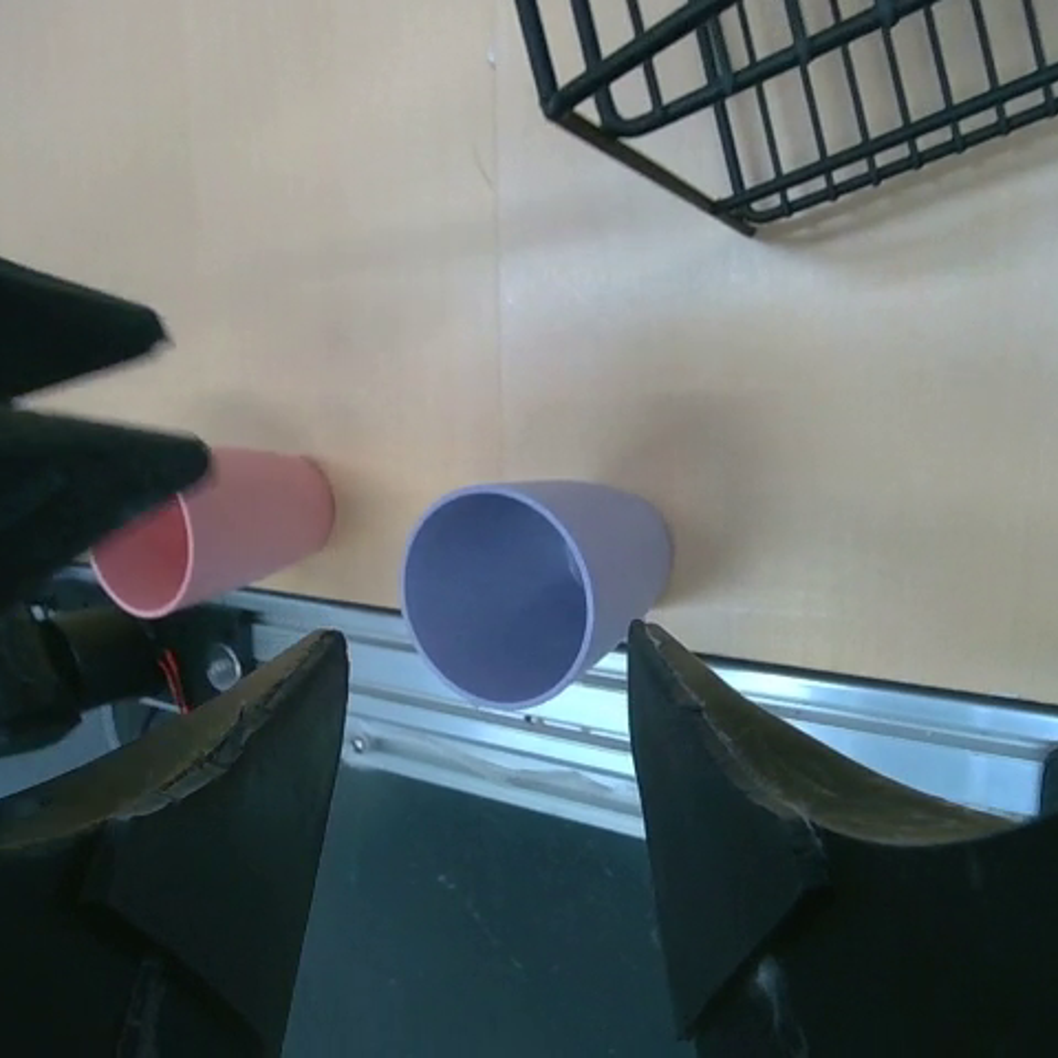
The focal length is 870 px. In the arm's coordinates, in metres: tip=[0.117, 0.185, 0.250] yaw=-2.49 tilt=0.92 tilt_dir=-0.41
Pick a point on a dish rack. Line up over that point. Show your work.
Dish rack: at (823, 98)
Where the gripper would land: (816, 529)
Gap right in the image ≈ 0.001 m
Gap up in the image ≈ 0.159 m
Image right, in the arm's axes = (cos(yaw), sin(yaw)) = (cos(-2.49), sin(-2.49)) = (-0.795, -0.606)
Image up, in the arm's axes = (-sin(yaw), cos(yaw)) = (0.606, -0.795)
Move = gap right × image right + gap up × image up = 0.001 × (-0.795, -0.606) + 0.159 × (0.606, -0.795) = (0.096, -0.127) m
Target = tip + move = (0.117, 0.185) + (0.096, -0.127) = (0.213, 0.058) m
Length of the move = √(0.096² + (-0.127)²) = 0.159 m
Lined up to begin with (within 0.02 m)? 0.159 ≥ 0.02, so no
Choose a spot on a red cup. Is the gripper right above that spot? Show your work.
Red cup: at (258, 512)
Where the gripper would land: (816, 529)
Gap right in the image ≈ -0.237 m
Gap up in the image ≈ 0.004 m
Image right, in the arm's axes = (cos(yaw), sin(yaw)) = (cos(-2.49), sin(-2.49)) = (-0.795, -0.606)
Image up, in the arm's axes = (-sin(yaw), cos(yaw)) = (0.606, -0.795)
Move = gap right × image right + gap up × image up = -0.237 × (-0.795, -0.606) + 0.004 × (0.606, -0.795) = (0.191, 0.140) m
Target = tip + move = (0.117, 0.185) + (0.191, 0.140) = (0.308, 0.325) m
Length of the move = √(0.191² + 0.140²) = 0.237 m
Lined up (within 0.02 m)? 0.237 ≥ 0.02, so no
